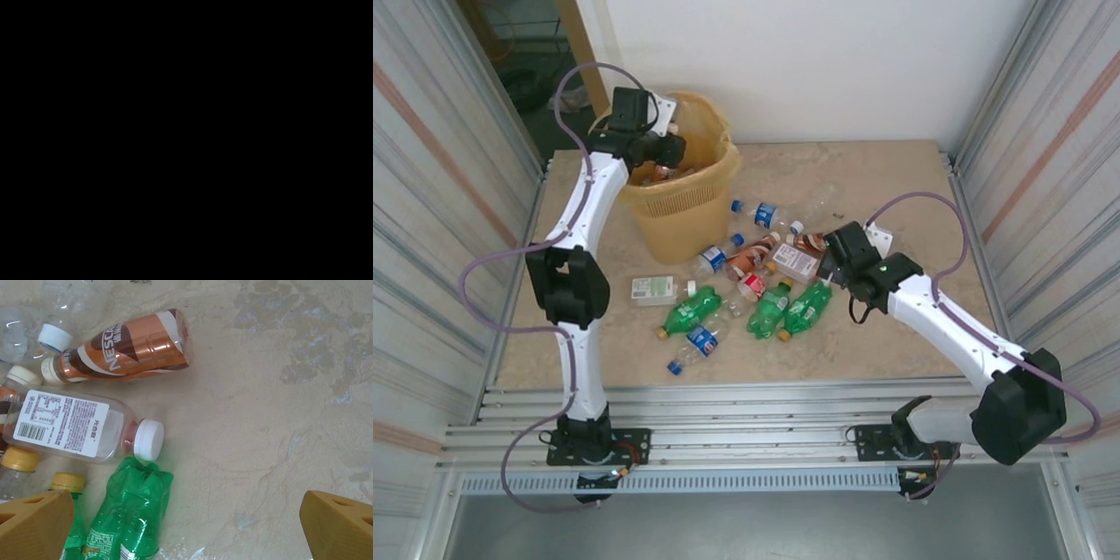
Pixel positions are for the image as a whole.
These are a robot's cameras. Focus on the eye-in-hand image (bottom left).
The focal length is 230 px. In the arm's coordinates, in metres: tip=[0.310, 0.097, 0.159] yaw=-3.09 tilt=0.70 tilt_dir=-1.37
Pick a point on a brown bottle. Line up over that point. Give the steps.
Brown bottle: at (125, 346)
Spot straight below the gripper: (206, 483)
Gap right in the image ≈ -0.068 m
Gap up in the image ≈ 0.123 m
Image right, in the arm's axes = (cos(yaw), sin(yaw)) = (cos(-3.09), sin(-3.09)) = (-0.999, -0.052)
Image up, in the arm's axes = (-sin(yaw), cos(yaw)) = (0.052, -0.999)
Move = gap right × image right + gap up × image up = -0.068 × (-0.999, -0.052) + 0.123 × (0.052, -0.999) = (0.074, -0.119) m
Goal = tip + move = (0.310, 0.097) + (0.074, -0.119) = (0.384, -0.022) m
Distance to move = √(0.074² + (-0.119)²) = 0.140 m
Already lined up (within 0.02 m)? 0.140 ≥ 0.02, so no
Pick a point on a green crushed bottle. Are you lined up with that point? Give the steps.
Green crushed bottle: at (128, 514)
Spot straight below the gripper: (206, 483)
Gap right in the image ≈ -0.063 m
Gap up in the image ≈ -0.024 m
Image right, in the arm's axes = (cos(yaw), sin(yaw)) = (cos(-3.09), sin(-3.09)) = (-0.999, -0.052)
Image up, in the arm's axes = (-sin(yaw), cos(yaw)) = (0.052, -0.999)
Move = gap right × image right + gap up × image up = -0.063 × (-0.999, -0.052) + (-0.024) × (0.052, -0.999) = (0.062, 0.027) m
Goal = tip + move = (0.310, 0.097) + (0.062, 0.027) = (0.372, 0.124) m
Distance to move = √(0.062² + 0.027²) = 0.068 m
Lined up (within 0.02 m)? 0.068 ≥ 0.02, so no
